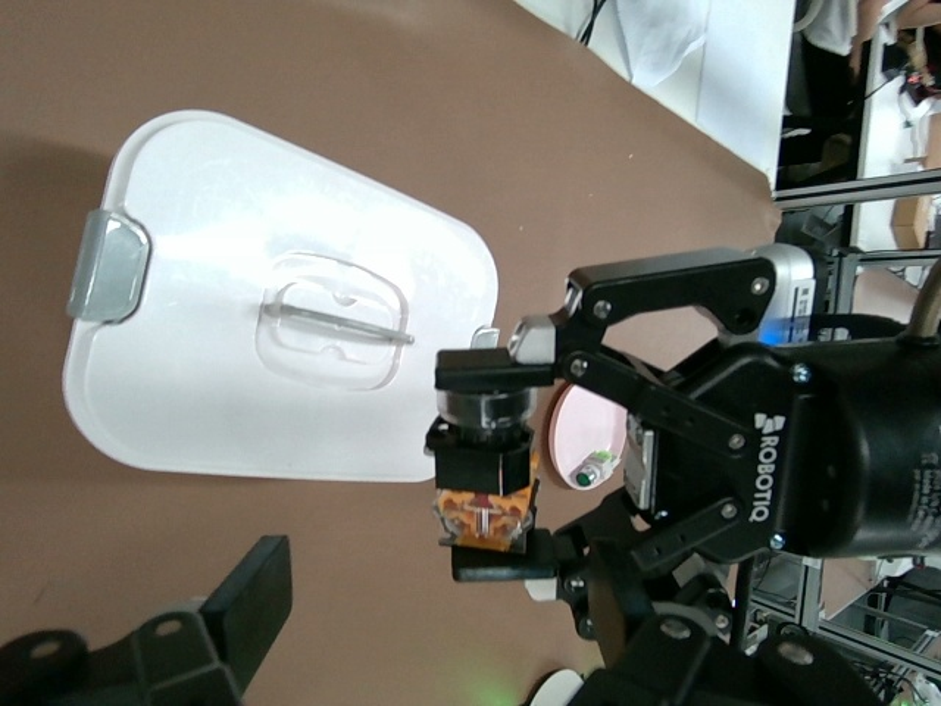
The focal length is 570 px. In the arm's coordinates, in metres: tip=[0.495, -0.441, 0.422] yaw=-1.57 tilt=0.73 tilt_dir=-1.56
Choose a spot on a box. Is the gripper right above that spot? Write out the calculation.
Box: at (219, 339)
Going straight down, the gripper lands at: (180, 436)
Offset right in the picture ≈ 0.027 m
Offset up in the picture ≈ 0.062 m
Picture right, in the arm's axes = (cos(yaw), sin(yaw)) = (cos(-1.57), sin(-1.57)) = (0.001, -1.000)
Picture up, in the arm's axes = (-sin(yaw), cos(yaw)) = (1.000, 0.001)
Move = offset right * picture right + offset up * picture up = 0.027 * (0.001, -1.000) + 0.062 * (1.000, 0.001) = (0.062, -0.027) m
New position = tip + move = (0.495, -0.441) + (0.062, -0.027) = (0.557, -0.468) m
Distance to move = sqrt(0.062^2 + (-0.027)^2) = 0.068 m
Lined up (within 0.02 m)? 0.068 >= 0.02, so no
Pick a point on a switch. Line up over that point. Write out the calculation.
Switch: at (484, 494)
Going straight down, the gripper lands at: (180, 436)
Offset right in the picture ≈ 0.042 m
Offset up in the picture ≈ 0.008 m (measured in the arm's xy plane; from this camera angle, the point appears below the landing spot)
Picture right, in the arm's axes = (cos(yaw), sin(yaw)) = (cos(-1.57), sin(-1.57)) = (0.001, -1.000)
Picture up, in the arm's axes = (-sin(yaw), cos(yaw)) = (1.000, 0.001)
Move = offset right * picture right + offset up * picture up = 0.042 * (0.001, -1.000) + 0.008 * (1.000, 0.001) = (0.008, -0.042) m
New position = tip + move = (0.495, -0.441) + (0.008, -0.042) = (0.503, -0.483) m
Distance to move = sqrt(0.008^2 + (-0.042)^2) = 0.043 m
Lined up before moving (within 0.02 m)? 0.043 >= 0.02, so no
